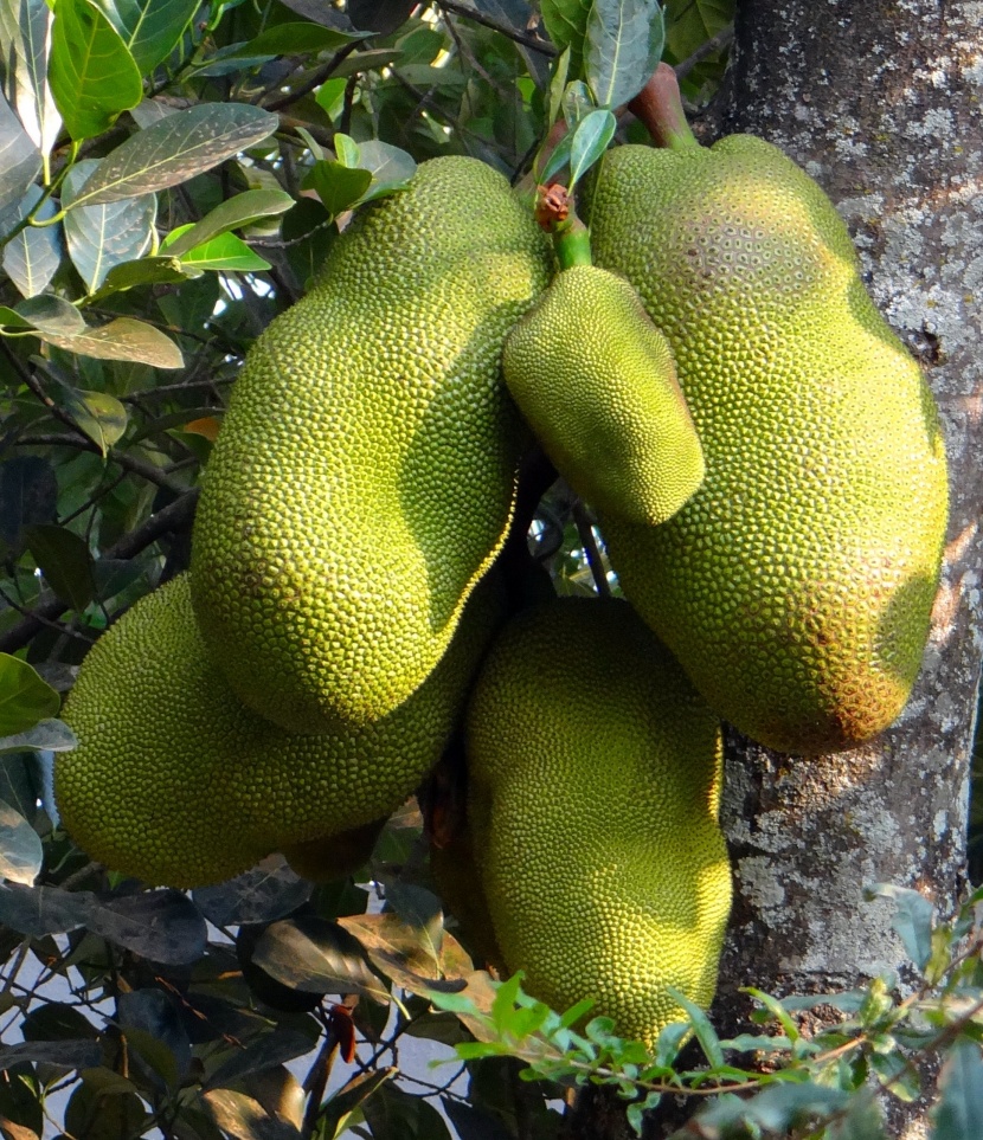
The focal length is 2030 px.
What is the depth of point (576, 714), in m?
1.465
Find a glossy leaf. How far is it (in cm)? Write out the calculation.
Position in the image: (177, 150)
Endpoints: (75, 200), (269, 113)
Size in pixels = √((269 - 75)² + (200 - 113)²) = 213 px
True size ≈ 14.3 cm
Depth = focal length × true size / size in pixels = 2030 × 14.3 / 213 = 136.3 cm
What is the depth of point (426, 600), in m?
1.365
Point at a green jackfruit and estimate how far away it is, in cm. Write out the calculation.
Position in the image: (779, 449)
Endpoints: (718, 146), (841, 747)
Size in pixels = √((841 - 718)² + (747 - 146)²) = 613 px
True size ≈ 40.8 cm
Depth = focal length × true size / size in pixels = 2030 × 40.8 / 613 = 135.1 cm
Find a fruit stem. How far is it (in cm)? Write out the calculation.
Position in the image: (663, 110)
Endpoints: (651, 75), (678, 149)
Size in pixels = √((678 - 651)² + (149 - 75)²) = 79 px
True size ≈ 5.9 cm
Depth = focal length × true size / size in pixels = 2030 × 5.9 / 79 = 151.6 cm
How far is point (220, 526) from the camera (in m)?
1.335
